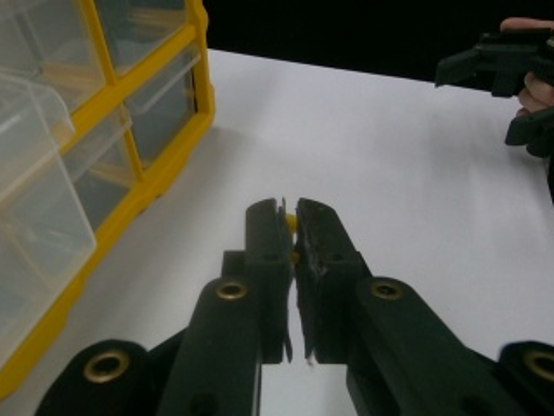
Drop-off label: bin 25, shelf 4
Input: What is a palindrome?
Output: A palindrome is a word or phrase that reads the same forwards and backwards.
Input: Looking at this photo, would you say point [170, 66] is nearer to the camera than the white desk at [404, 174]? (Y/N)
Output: Y
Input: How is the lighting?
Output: The lighting is rather dim, with soft shadows on the white surface.
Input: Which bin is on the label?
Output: The label says bin 25.
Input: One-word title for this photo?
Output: Gripper
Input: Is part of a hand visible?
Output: Yes, part of a hand shows at the upper right.
